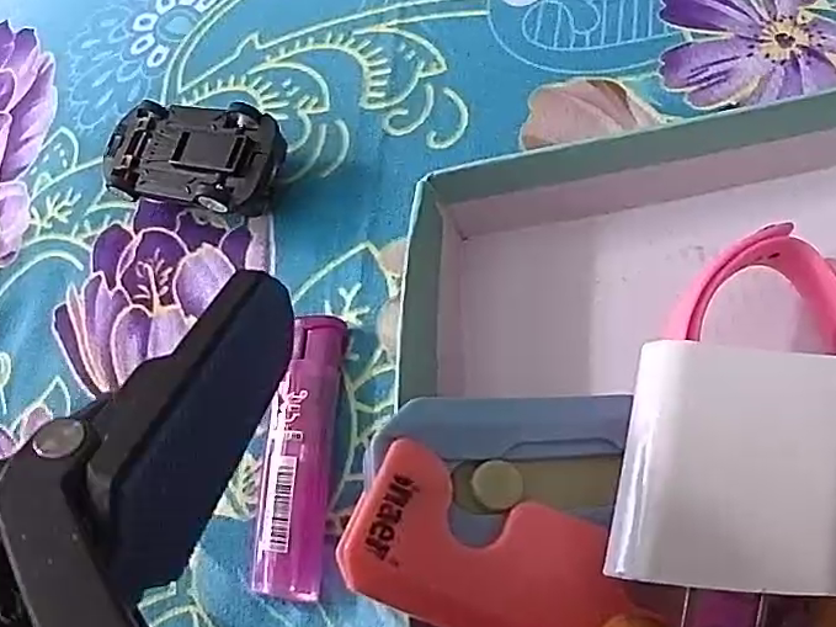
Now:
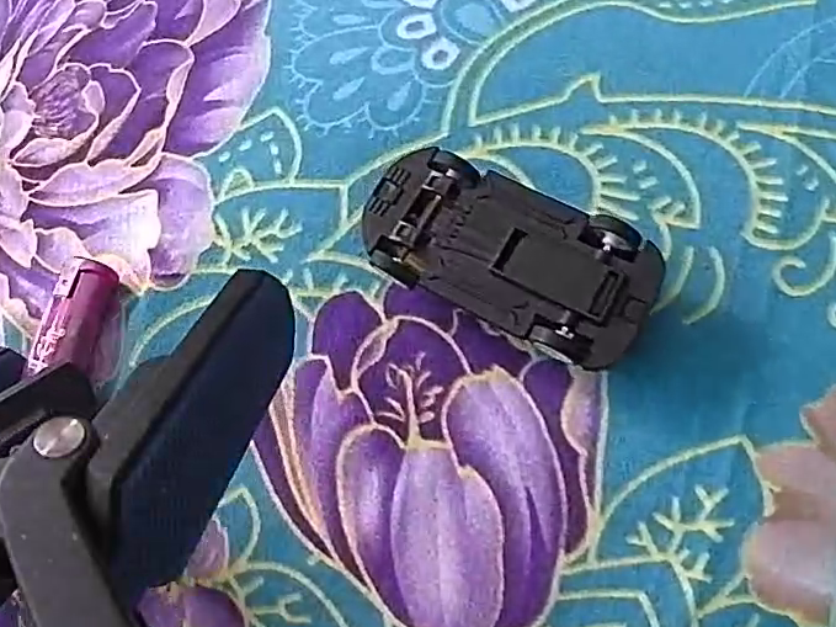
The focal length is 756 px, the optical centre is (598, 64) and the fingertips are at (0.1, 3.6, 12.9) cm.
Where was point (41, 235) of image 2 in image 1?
out of view
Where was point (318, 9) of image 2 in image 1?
[83, 56]
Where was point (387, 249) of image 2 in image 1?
[118, 177]
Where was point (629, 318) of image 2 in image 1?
[256, 166]
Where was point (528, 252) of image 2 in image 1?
[193, 144]
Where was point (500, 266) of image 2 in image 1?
[177, 159]
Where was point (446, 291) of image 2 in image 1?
[152, 189]
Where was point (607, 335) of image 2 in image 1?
[243, 181]
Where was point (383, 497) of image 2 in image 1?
[141, 353]
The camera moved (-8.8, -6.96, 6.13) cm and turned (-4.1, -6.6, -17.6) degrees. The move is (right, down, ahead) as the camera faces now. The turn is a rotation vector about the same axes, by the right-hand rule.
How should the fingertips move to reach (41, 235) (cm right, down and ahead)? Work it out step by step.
Match in image 1: out of view, so can't triangulate
Depth by eye ≈ 18.6 cm
Right of the camera ≈ -17.6 cm
Down from the camera ≈ 5.4 cm
From the fingertips = (right, down, depth) − fingertips = (-17.6, 5.4, 18.6) − (0.1, 3.6, 12.9) = (-17.7, 1.8, 5.7) cm
Would the fingertips close on that exact spot? no
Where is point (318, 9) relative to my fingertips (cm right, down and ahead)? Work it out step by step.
Match in image 1: (83, 56)
Lens distortion: too large to triangulate
Depth by eye ≈ 23.9 cm
Right of the camera ≈ -9.3 cm
Down from the camera ≈ -1.8 cm
From the fingertips = (right, down, depth) − fingertips = (-9.3, -1.8, 23.9) − (0.1, 3.6, 12.9) = (-9.4, -5.4, 11.0) cm
Would the fingertips close on that exact spot? no
